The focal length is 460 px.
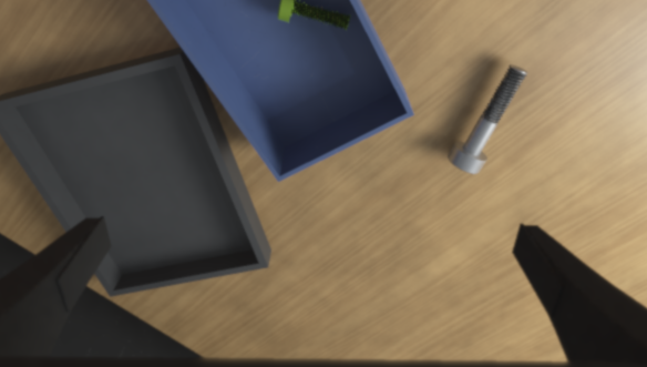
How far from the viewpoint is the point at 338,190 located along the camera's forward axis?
441mm

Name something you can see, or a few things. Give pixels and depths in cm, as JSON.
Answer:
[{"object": "bin", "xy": [259, 55], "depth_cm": 37.3}, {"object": "tray", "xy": [139, 170], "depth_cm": 43.0}, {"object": "bolt", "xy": [309, 11], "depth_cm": 34.0}]

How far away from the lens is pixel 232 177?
40.7cm

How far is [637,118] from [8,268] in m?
0.738

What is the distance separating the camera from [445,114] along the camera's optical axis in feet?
1.310

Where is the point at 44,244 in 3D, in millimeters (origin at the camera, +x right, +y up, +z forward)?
(-289, -63, 483)

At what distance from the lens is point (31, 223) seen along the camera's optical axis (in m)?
0.469

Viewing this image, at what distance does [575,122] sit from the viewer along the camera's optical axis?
0.401 m

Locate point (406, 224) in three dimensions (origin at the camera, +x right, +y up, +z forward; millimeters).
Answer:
(82, -41, 461)

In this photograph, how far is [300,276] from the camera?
49.9 cm

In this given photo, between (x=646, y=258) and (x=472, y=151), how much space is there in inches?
9.76

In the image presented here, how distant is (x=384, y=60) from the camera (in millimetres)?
321

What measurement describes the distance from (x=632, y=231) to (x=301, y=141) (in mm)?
340

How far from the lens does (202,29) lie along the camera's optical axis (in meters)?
0.357
